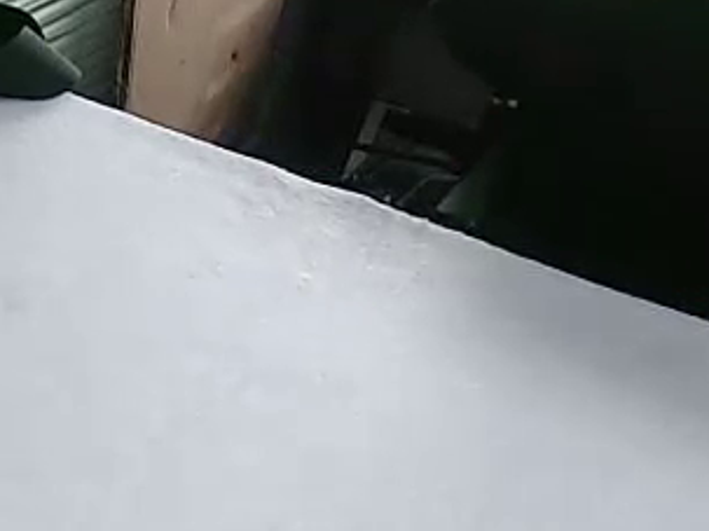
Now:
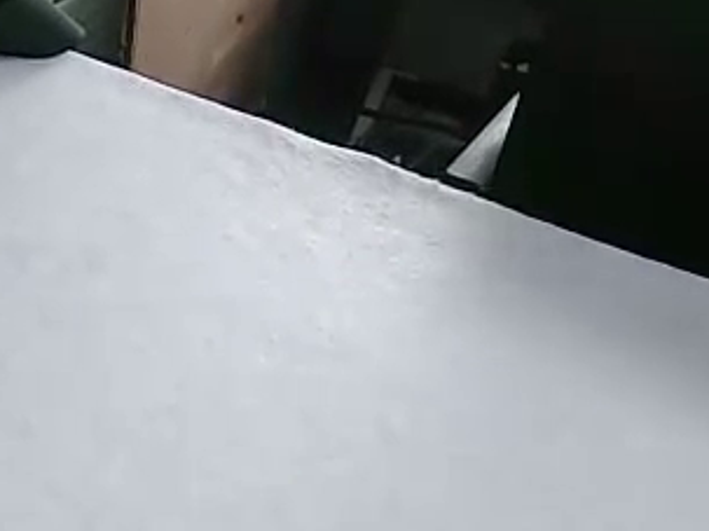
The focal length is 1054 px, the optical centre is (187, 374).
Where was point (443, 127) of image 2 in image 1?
[435, 161]
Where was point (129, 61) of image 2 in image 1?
[125, 103]
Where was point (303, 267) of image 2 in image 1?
[295, 304]
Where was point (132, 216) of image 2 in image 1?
[127, 253]
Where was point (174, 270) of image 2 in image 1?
[169, 306]
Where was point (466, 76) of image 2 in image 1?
[458, 110]
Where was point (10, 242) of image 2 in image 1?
[8, 279]
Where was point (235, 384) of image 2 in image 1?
[229, 419]
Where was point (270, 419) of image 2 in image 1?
[263, 454]
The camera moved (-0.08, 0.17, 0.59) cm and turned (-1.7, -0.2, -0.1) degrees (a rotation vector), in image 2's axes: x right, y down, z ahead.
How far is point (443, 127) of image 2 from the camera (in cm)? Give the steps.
Match in image 1: (435, 161)
Lens distortion: small
With the camera's turn undone = (435, 161) rotated by (1.7, 0.2, 0.1) degrees = (441, 128)
Parallax in x = 441 - 443 = -2 px, too small to triangulate
Estimated depth: about 163.1 cm
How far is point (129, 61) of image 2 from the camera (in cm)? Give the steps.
Match in image 1: (125, 103)
Lens distortion: small
With the camera's turn undone = (125, 103) rotated by (1.7, 0.2, 0.1) degrees = (129, 69)
Parallax in y = 69 - 61 = 8 px, too small to triangulate
Estimated depth: about 103.5 cm
